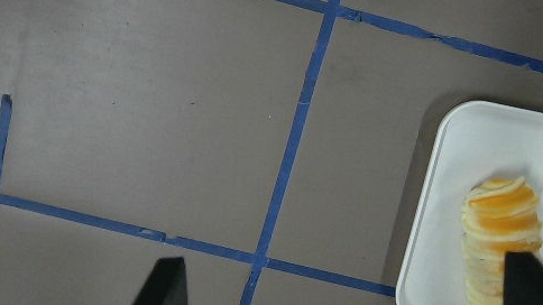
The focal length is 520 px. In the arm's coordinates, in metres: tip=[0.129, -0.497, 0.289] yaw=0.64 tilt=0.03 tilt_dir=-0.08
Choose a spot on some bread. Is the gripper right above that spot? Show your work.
Bread: at (500, 223)
Where the gripper would land: (309, 99)
Offset right in the picture ≈ 0.157 m
Offset up in the picture ≈ -0.104 m
Picture right, in the arm's axes = (cos(yaw), sin(yaw)) = (cos(0.64), sin(0.64)) = (0.802, 0.597)
Picture up, in the arm's axes = (-sin(yaw), cos(yaw)) = (-0.597, 0.802)
Move = offset right × picture right + offset up × picture up = 0.157 × (0.802, 0.597) + (-0.104) × (-0.597, 0.802) = (0.188, 0.010) m
Goal = tip + move = (0.129, -0.497) + (0.188, 0.010) = (0.317, -0.487) m
Distance to move = √(0.188² + 0.010²) = 0.188 m
Lined up (within 0.02 m)? 0.188 ≥ 0.02, so no
